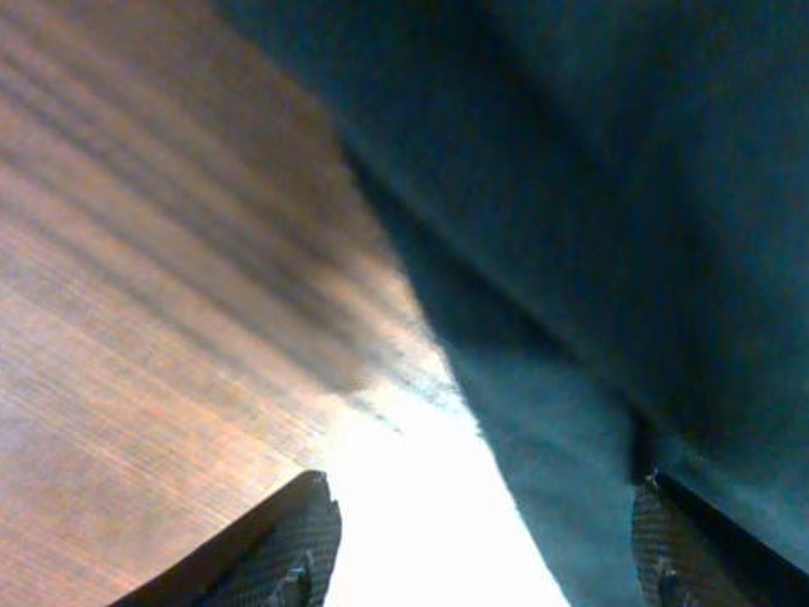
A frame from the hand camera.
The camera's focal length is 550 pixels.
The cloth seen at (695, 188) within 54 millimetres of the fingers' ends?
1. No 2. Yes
1
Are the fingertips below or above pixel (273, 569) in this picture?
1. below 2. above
2
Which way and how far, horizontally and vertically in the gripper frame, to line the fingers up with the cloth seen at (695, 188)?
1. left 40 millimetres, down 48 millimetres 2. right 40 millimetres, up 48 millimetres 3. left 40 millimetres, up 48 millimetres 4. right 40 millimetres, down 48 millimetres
2
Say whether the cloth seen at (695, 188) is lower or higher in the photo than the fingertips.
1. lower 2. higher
2
